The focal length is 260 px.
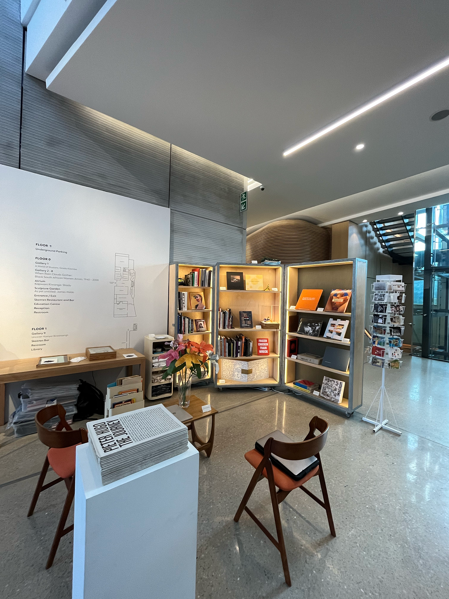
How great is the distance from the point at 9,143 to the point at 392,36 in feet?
13.4

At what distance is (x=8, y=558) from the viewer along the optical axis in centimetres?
160

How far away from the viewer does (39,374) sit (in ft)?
9.37

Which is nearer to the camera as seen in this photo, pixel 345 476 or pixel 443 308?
pixel 345 476

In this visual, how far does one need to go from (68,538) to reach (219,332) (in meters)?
3.16

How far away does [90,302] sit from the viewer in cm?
367

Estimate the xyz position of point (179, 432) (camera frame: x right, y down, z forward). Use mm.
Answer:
(-195, 581, 1125)

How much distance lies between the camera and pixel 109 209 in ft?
12.5

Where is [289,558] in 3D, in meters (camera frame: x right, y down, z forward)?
(0.41, 1.66, 1.64)

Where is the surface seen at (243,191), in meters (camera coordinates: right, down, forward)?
(0.41, -2.33, 5.59)

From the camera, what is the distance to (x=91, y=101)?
3125mm

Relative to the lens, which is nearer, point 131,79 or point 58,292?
point 131,79

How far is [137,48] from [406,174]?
14.3 feet

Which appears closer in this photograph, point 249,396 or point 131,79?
point 131,79

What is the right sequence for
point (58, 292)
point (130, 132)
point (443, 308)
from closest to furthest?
point (58, 292)
point (130, 132)
point (443, 308)

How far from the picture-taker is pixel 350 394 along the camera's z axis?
354 centimetres

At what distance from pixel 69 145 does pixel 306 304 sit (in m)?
4.13

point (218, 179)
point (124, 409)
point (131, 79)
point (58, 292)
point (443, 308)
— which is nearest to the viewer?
point (124, 409)

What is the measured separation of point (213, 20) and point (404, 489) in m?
4.31

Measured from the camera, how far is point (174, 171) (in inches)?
180

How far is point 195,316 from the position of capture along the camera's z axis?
4.84 meters

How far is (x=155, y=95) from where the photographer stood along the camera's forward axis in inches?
115

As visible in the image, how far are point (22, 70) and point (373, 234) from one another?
32.7ft
